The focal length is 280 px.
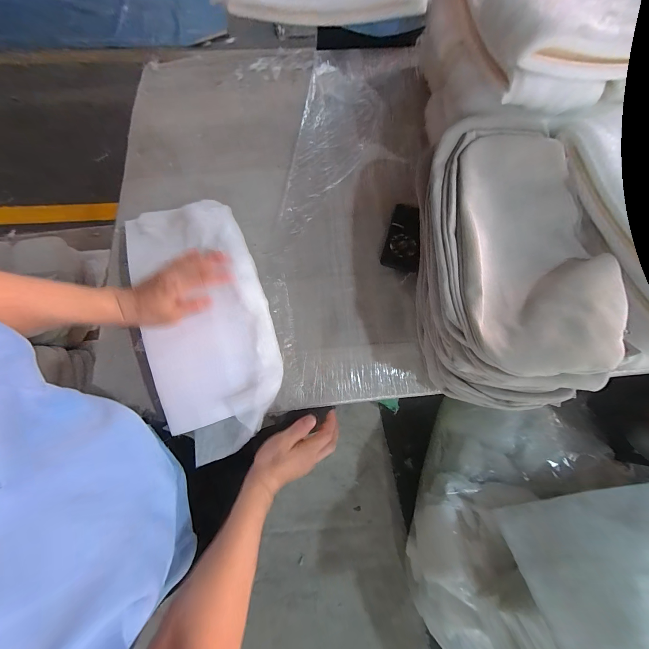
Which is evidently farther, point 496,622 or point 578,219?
point 496,622

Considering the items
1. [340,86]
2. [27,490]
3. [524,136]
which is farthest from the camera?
[340,86]

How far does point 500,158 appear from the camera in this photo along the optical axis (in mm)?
515

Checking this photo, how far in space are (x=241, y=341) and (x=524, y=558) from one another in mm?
823

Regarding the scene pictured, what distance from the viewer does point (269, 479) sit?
0.42 m

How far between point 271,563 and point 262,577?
0.173 ft

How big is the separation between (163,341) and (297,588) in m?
1.12

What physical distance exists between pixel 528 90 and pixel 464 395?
54.9 cm

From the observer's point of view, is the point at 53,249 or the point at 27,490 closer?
the point at 27,490

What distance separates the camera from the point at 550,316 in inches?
16.17

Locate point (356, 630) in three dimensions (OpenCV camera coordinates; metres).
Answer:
(0.114, 1.106, 1.021)

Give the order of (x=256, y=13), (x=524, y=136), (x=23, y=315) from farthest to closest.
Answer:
1. (x=256, y=13)
2. (x=524, y=136)
3. (x=23, y=315)

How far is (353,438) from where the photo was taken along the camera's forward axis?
1.21 metres

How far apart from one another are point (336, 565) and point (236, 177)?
136.3 cm

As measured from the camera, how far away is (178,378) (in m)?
0.49

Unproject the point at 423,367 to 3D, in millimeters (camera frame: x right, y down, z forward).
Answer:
(195, 84, 555)

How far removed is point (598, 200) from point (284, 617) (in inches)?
59.87

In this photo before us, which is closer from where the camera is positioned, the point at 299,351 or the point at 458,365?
the point at 458,365

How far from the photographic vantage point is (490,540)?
29.88 inches

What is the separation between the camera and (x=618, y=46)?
1.482 feet

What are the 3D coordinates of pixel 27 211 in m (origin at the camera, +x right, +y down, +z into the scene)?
(-1.584, -0.602, 1.508)

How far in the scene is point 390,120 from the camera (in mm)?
728

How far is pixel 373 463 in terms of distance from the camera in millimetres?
1181
